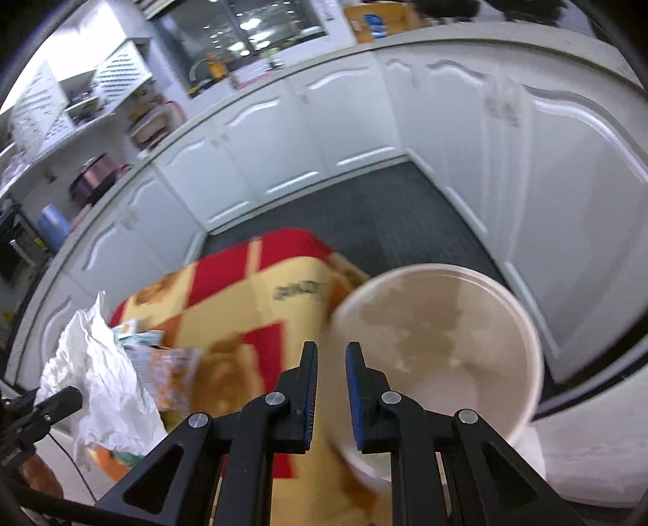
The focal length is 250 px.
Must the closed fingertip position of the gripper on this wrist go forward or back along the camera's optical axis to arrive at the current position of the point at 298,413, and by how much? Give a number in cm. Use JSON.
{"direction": "back", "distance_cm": 5.5}

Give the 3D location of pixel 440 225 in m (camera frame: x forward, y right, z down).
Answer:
(0.922, 0.466, -0.255)

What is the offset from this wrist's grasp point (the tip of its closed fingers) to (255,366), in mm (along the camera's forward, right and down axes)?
(108, -72, 43)

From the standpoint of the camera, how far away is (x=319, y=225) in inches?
47.52

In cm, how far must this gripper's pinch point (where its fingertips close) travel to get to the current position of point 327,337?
15.0

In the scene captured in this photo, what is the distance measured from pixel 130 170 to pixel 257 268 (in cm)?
124.8

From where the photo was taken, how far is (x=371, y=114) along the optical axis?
42.05 inches

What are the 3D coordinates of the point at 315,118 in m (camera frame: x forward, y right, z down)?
(1.075, -0.051, -0.870)

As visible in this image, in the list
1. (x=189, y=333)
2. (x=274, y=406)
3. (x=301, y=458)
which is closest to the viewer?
(x=274, y=406)

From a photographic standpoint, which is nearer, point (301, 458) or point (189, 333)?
point (301, 458)

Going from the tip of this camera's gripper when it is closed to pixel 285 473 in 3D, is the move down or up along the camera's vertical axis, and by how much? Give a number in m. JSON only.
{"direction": "down", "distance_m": 0.116}

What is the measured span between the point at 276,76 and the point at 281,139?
366 mm

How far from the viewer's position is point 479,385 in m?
0.383

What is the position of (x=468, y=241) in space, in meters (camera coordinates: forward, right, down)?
(0.820, 0.539, -0.174)

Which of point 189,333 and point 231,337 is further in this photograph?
point 189,333

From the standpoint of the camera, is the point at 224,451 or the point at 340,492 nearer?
the point at 224,451

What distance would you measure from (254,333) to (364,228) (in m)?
0.911

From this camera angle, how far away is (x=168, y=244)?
116.8 centimetres

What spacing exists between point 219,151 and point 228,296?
1215 millimetres

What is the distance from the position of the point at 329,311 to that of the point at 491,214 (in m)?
0.633

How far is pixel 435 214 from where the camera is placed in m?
0.966

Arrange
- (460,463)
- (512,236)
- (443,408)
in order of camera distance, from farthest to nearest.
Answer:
(512,236) → (443,408) → (460,463)

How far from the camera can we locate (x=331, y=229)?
115.4 centimetres

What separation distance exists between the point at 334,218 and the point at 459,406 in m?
1.015

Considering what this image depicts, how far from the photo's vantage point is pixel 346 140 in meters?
1.188

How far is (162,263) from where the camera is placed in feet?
3.602

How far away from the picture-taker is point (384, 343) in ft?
1.326
